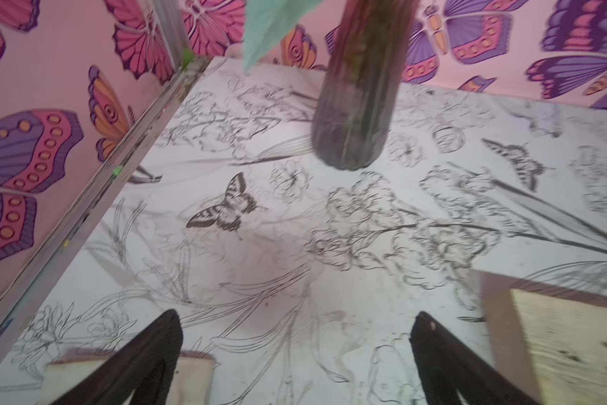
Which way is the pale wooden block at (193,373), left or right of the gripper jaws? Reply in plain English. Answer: The pale wooden block at (193,373) lies to the gripper's left.
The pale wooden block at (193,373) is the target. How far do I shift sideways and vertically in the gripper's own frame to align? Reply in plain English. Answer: The sideways and vertical offset from the gripper's axis to the pale wooden block at (193,373) is 8 cm to the left and 12 cm down.
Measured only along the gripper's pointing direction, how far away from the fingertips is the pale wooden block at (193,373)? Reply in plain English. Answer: To be level with the pale wooden block at (193,373), the gripper must still advance 4 cm.
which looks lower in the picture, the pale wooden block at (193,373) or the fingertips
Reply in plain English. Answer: The pale wooden block at (193,373) is lower in the picture.
